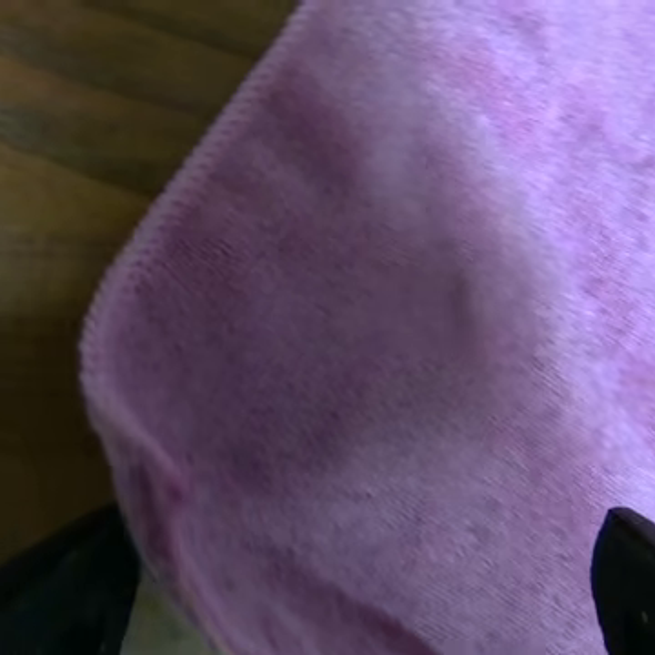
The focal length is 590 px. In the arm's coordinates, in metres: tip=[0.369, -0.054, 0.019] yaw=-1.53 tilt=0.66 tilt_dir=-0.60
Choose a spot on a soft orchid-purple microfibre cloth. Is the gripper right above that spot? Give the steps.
Soft orchid-purple microfibre cloth: at (521, 290)
Spot straight below the gripper: (291, 494)
Error right in the picture ≈ 0.059 m
Error up in the picture ≈ 0.047 m
Picture right, in the arm's axes = (cos(yaw), sin(yaw)) = (cos(-1.53), sin(-1.53)) = (0.041, -0.999)
Picture up, in the arm's axes = (-sin(yaw), cos(yaw)) = (0.999, 0.041)
Move = error right * picture right + error up * picture up = 0.059 * (0.041, -0.999) + 0.047 * (0.999, 0.041) = (0.049, -0.057) m
Goal = tip + move = (0.369, -0.054) + (0.049, -0.057) = (0.418, -0.111) m
Distance to move = sqrt(0.049^2 + (-0.057)^2) = 0.075 m
Lined up (within 0.02 m)? 0.075 >= 0.02, so no
